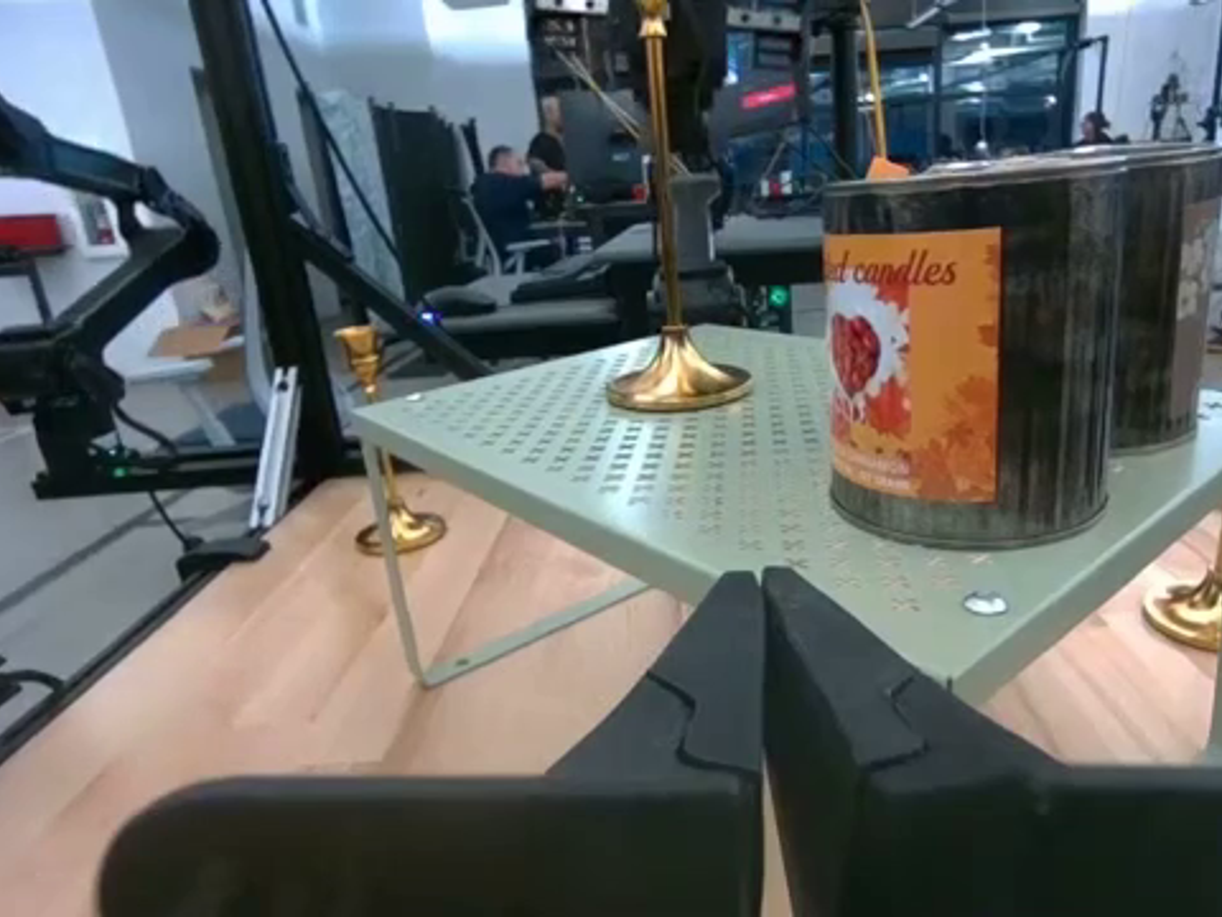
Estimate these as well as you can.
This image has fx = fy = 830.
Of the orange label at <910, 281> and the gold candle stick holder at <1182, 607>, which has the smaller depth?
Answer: the orange label
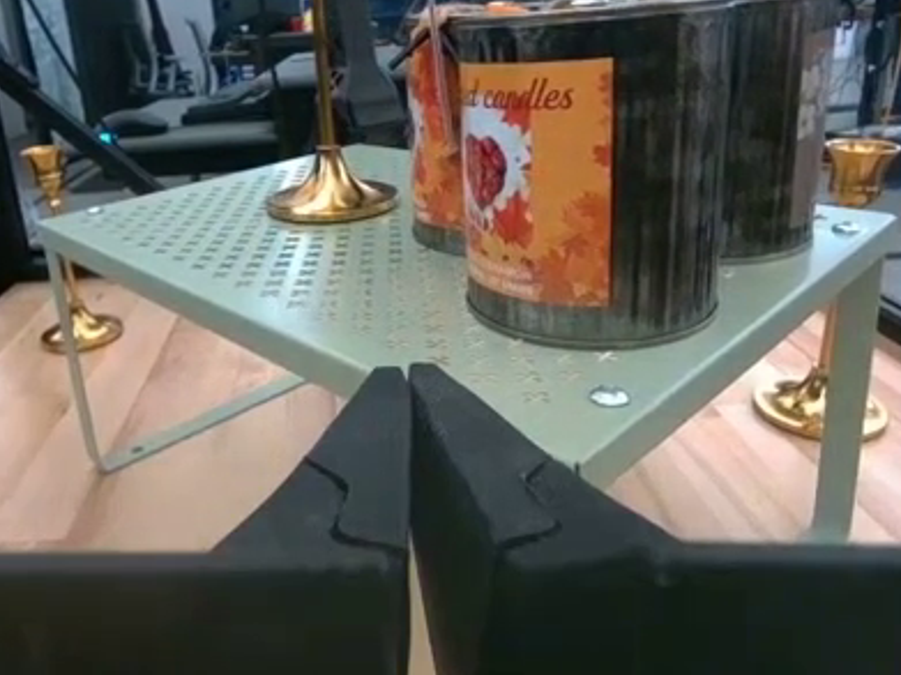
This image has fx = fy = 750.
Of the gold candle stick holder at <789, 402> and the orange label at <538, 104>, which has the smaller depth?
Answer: the orange label
